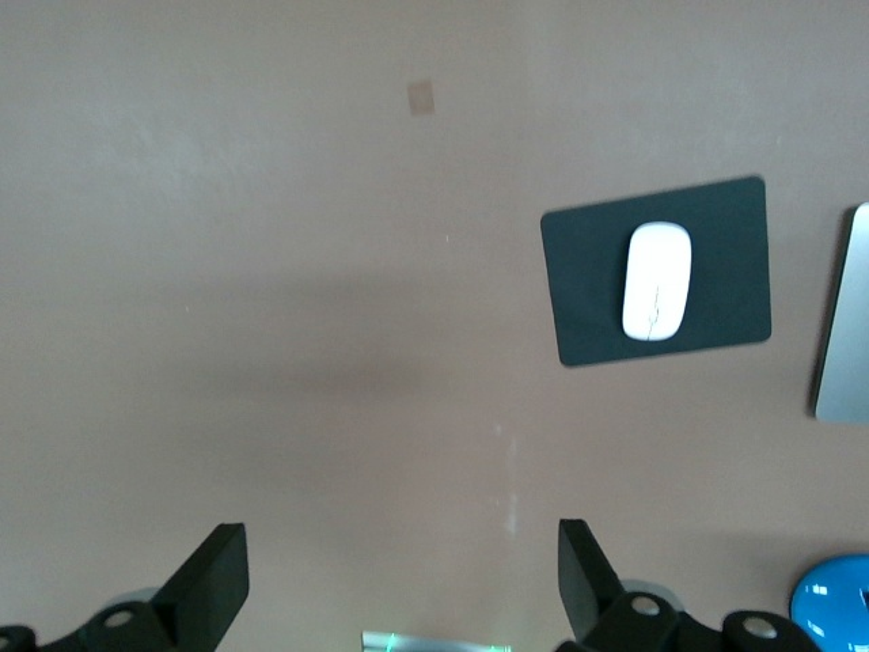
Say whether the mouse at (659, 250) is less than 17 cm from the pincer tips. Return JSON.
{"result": false}
